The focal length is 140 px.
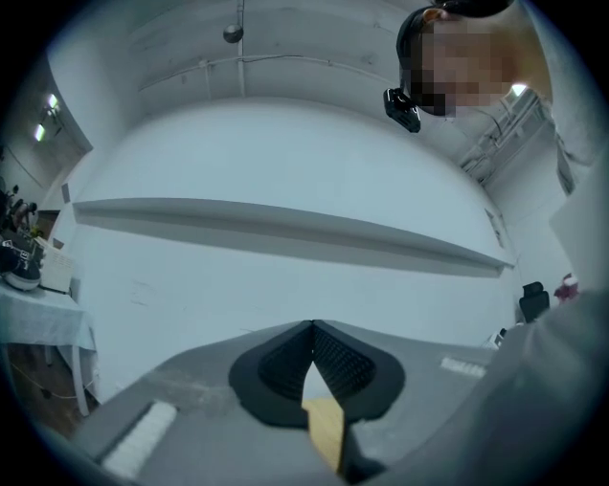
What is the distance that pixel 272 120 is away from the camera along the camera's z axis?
0.91 metres

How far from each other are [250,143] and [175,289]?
88.7cm

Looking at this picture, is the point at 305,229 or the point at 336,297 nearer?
the point at 336,297

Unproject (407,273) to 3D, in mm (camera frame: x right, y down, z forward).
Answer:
(590, 172, 715)

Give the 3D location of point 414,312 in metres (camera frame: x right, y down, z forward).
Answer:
(0.597, 0.378, 0.627)

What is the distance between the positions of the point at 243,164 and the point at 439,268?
4.538 ft

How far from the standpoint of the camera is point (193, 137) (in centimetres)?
74.1

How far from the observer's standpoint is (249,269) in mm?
607

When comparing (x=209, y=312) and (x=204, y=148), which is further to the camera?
(x=204, y=148)

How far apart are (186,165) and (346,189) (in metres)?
0.88

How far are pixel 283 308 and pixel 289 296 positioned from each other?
0.06 metres

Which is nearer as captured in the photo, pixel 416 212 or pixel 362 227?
pixel 362 227

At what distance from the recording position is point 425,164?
1.04m

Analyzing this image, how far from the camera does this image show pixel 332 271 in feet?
2.17

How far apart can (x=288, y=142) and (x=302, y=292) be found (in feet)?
2.84

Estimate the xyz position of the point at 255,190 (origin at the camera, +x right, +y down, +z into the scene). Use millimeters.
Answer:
(-216, -229, 596)

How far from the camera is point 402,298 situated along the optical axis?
2.140 ft

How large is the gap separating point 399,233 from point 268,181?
0.70 meters

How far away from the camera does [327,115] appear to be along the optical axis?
1078 millimetres

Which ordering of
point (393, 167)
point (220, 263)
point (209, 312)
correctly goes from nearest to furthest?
1. point (209, 312)
2. point (220, 263)
3. point (393, 167)

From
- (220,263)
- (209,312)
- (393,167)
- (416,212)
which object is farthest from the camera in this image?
(393,167)

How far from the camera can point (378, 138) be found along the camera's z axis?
3.403 ft

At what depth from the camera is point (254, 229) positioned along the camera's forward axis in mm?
687
